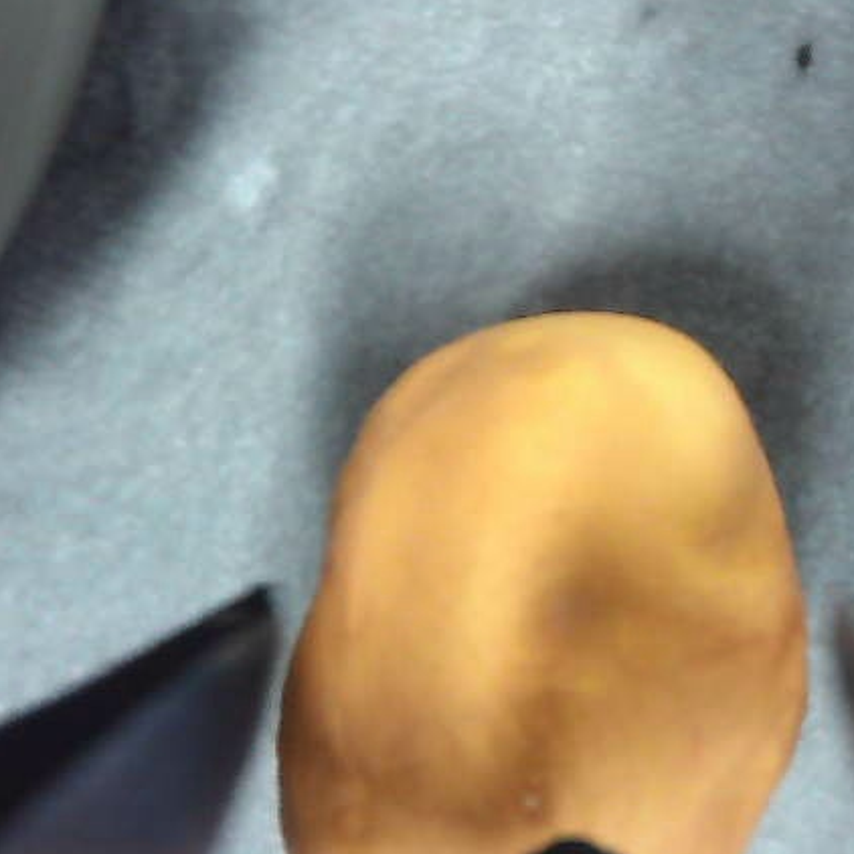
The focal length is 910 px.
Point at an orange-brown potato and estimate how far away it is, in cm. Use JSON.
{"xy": [553, 646], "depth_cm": 8.8}
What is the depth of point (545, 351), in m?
0.103
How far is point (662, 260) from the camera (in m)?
0.143
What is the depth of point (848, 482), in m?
0.144
